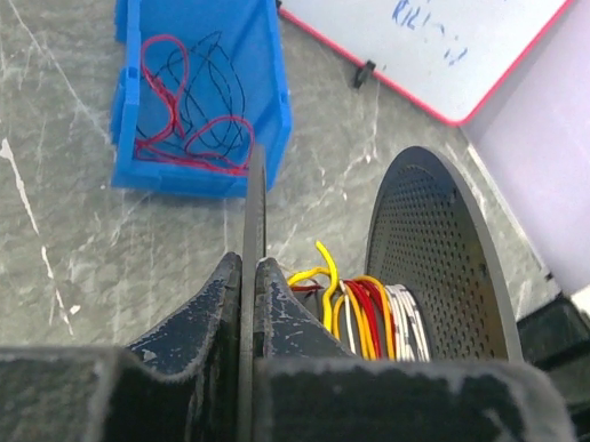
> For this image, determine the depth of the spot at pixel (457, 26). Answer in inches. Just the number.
25.5
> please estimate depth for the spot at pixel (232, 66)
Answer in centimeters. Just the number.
58.2
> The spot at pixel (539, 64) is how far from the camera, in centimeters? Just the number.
69.9
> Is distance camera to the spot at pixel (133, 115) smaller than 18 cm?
No.
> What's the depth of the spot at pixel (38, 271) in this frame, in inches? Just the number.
16.4
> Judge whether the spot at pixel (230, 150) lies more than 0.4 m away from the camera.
Yes.
